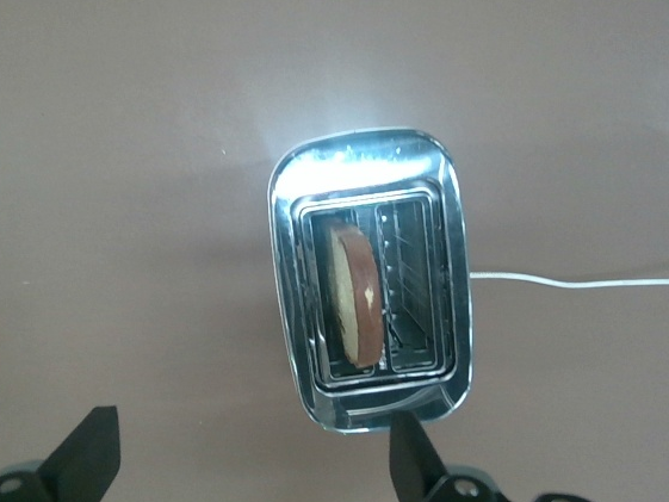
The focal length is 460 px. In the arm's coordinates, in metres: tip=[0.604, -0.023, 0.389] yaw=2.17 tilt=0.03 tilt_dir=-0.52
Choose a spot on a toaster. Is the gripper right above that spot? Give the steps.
Toaster: at (412, 280)
Where the gripper would land: (282, 291)
Offset right in the image ≈ 0.122 m
Offset up in the image ≈ -0.004 m
Image right, in the arm's axes = (cos(yaw), sin(yaw)) = (cos(2.17), sin(2.17)) = (-0.564, 0.826)
Image up, in the arm's axes = (-sin(yaw), cos(yaw)) = (-0.826, -0.564)
Move = offset right × image right + offset up × image up = 0.122 × (-0.564, 0.826) + (-0.004) × (-0.826, -0.564) = (-0.066, 0.103) m
Target = tip + move = (0.604, -0.023) + (-0.066, 0.103) = (0.538, 0.080) m
Distance to move = √((-0.066)² + 0.103²) = 0.122 m
Lined up (within 0.02 m)? 0.122 ≥ 0.02, so no
